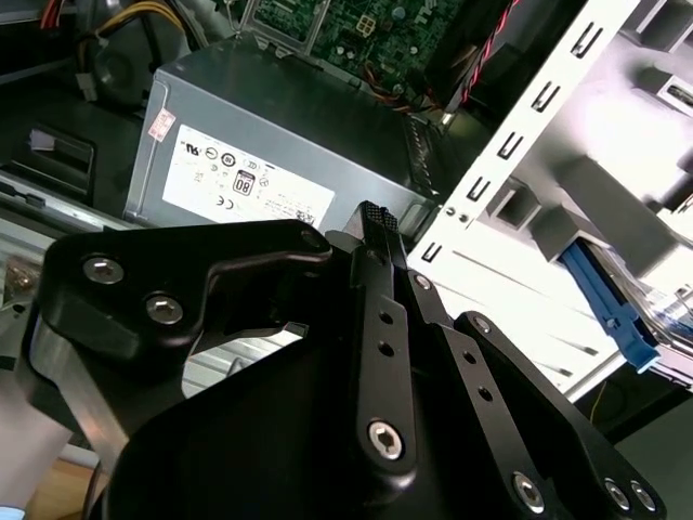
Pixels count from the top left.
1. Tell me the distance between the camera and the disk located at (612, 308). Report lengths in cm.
29.0 cm.
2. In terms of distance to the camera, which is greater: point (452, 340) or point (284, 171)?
Point (284, 171) is the more distant one.
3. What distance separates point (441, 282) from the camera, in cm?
Roughly 42.9 cm from the viewpoint.
